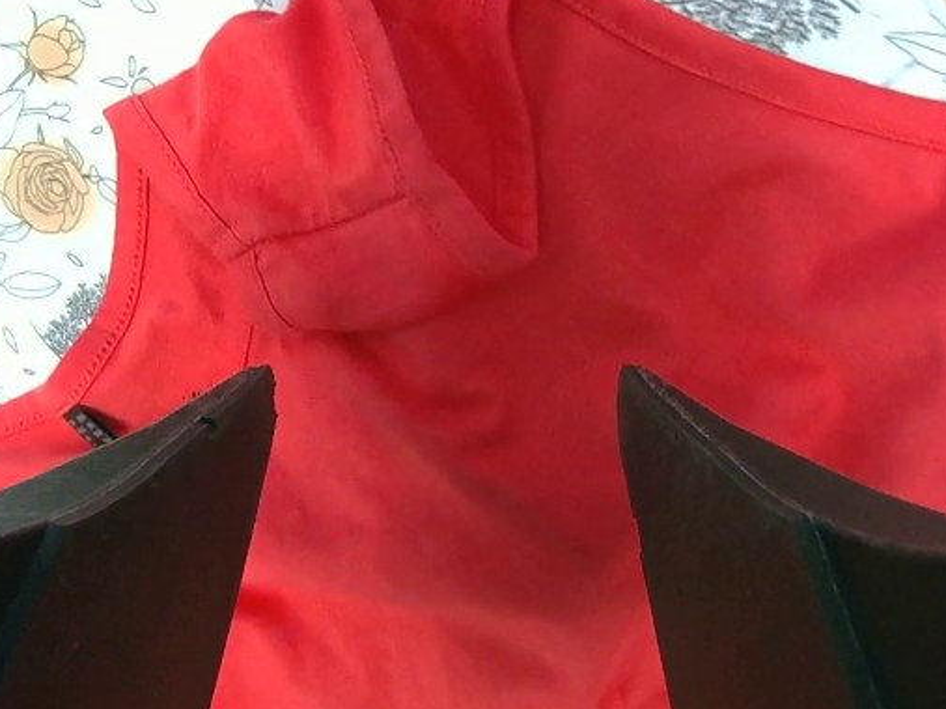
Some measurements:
Fingertips to the red cloth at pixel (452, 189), what's the distance? Answer in cm. Format: JSON
Answer:
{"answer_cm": 4.0}
